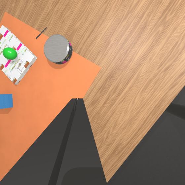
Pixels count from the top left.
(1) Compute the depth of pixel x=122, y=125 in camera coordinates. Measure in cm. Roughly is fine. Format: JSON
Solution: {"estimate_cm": 34}
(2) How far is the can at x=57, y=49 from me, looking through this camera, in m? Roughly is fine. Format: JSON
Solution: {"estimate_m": 0.34}
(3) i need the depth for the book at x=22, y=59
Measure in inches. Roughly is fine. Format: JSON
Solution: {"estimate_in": 16}
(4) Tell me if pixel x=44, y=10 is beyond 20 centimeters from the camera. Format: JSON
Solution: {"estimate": true}
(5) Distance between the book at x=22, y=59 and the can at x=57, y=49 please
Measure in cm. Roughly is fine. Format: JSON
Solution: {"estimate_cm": 15}
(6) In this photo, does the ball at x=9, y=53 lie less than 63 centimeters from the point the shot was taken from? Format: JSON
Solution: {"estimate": true}
